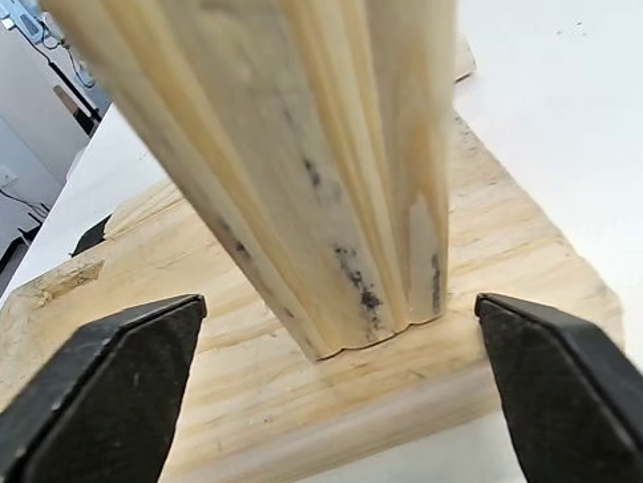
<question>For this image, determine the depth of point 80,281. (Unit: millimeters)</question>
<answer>Point 80,281 sits about 211 mm away.</answer>
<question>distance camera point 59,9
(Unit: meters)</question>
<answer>Somewhere near 0.07 m.</answer>
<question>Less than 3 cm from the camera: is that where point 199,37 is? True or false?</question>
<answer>False</answer>
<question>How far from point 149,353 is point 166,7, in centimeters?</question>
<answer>Around 6 cm.</answer>
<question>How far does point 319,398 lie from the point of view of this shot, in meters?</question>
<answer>I'd say 0.11 m.</answer>
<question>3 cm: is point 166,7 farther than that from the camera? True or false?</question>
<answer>True</answer>
